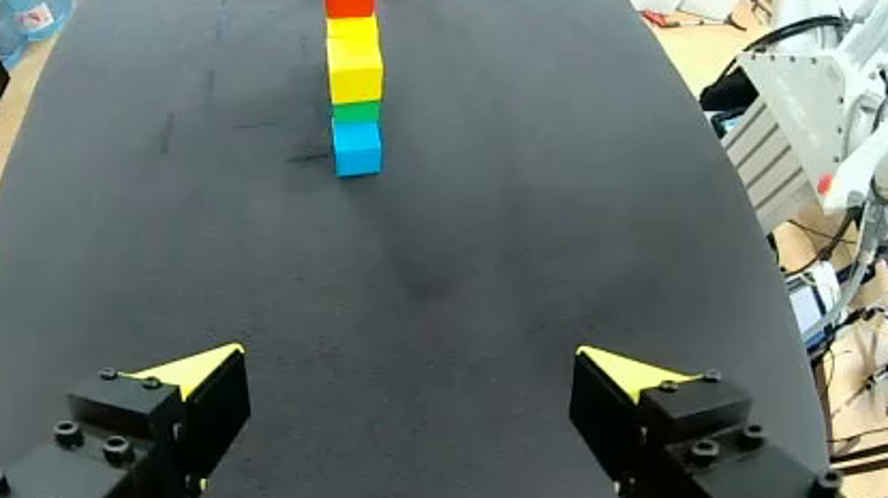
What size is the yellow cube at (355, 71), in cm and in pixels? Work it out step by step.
True size ≈ 3.6 cm
Opposite edges: (353, 41), (357, 101)
Size in pixels = √((357 − 353)² + (101 − 41)²) = 60 px
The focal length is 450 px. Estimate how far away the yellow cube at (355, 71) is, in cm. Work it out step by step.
Distance from the camera = focal length × true size ÷ size in pixels = 450 × 3.6 ÷ 60 = 27.0 cm
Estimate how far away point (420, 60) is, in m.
0.385
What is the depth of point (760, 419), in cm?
23.0
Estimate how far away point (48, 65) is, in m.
0.367
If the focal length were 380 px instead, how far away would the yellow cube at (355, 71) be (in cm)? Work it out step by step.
Distance from the camera = focal length × true size ÷ size in pixels = 380 × 3.6 ÷ 60 = 22.8 cm
